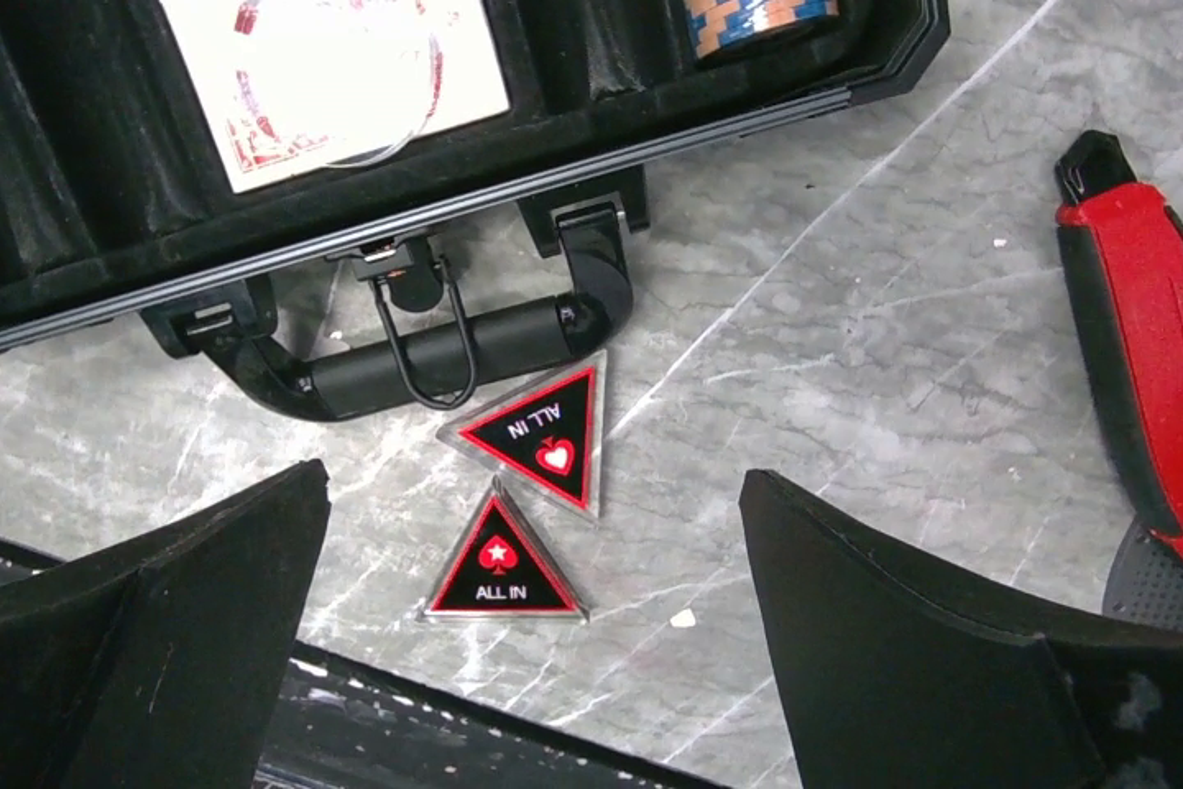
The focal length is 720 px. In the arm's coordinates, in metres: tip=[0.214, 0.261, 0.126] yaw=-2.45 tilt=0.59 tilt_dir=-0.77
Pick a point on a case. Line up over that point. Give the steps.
Case: at (50, 214)
Where the gripper would land: (564, 364)
Offset right in the picture ≈ -0.174 m
Offset up in the picture ≈ 0.050 m
Picture right, in the arm's axes = (cos(yaw), sin(yaw)) = (cos(-2.45), sin(-2.45)) = (-0.770, -0.638)
Picture up, in the arm's axes = (-sin(yaw), cos(yaw)) = (0.638, -0.770)
Move = offset right · picture right + offset up · picture up = -0.174 · (-0.770, -0.638) + 0.050 · (0.638, -0.770) = (0.166, 0.073) m
Goal = tip + move = (0.214, 0.261) + (0.166, 0.073) = (0.380, 0.334) m
Distance to move = √(0.166² + 0.073²) = 0.181 m
Already lined up (within 0.02 m)? 0.181 ≥ 0.02, so no
